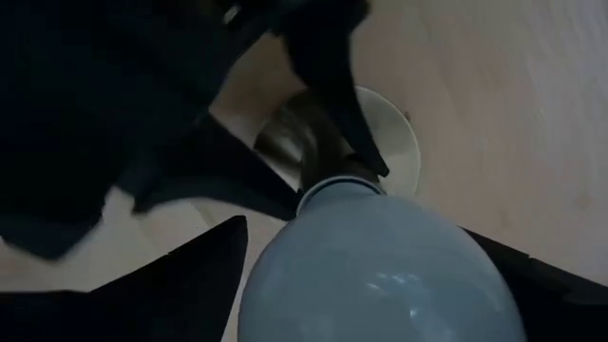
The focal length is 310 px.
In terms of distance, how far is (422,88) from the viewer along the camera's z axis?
0.179 meters

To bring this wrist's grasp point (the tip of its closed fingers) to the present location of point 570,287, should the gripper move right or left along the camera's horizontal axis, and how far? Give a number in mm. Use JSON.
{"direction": "right", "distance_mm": 41}

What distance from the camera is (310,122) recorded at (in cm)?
18.1

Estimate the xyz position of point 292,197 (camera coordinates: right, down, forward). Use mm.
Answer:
(-6, 11, 143)

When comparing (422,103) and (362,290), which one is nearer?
(362,290)

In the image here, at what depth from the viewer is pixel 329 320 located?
0.195ft

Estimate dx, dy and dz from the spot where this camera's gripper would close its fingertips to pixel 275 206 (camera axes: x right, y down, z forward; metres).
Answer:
(-0.024, -0.004, 0.026)

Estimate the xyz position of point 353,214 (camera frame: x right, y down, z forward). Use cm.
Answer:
(1.1, 0.9, 6.8)

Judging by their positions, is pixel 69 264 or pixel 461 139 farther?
pixel 69 264

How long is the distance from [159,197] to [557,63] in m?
0.216

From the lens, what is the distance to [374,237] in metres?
0.063

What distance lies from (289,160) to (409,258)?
5.43 inches

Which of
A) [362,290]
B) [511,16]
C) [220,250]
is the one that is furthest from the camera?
[511,16]

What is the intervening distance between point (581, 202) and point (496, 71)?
109 mm

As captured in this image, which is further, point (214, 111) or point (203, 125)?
point (214, 111)

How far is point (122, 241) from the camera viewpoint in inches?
8.49

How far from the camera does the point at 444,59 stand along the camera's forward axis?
17.3 cm

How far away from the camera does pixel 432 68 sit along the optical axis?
0.575ft

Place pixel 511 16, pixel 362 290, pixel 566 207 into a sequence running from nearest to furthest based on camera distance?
pixel 362 290 < pixel 511 16 < pixel 566 207

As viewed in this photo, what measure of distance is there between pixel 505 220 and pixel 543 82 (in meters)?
0.090

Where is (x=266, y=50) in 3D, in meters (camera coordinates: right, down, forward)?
(-0.022, -0.068, 0.174)

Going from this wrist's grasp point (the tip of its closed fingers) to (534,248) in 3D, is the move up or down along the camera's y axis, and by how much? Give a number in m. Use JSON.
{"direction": "down", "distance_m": 0.034}

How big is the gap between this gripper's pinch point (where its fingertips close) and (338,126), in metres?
0.041

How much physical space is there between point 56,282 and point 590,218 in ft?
1.245

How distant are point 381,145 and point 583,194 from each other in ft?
0.453

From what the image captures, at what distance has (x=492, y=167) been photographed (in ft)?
0.637

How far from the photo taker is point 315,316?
6.0 cm
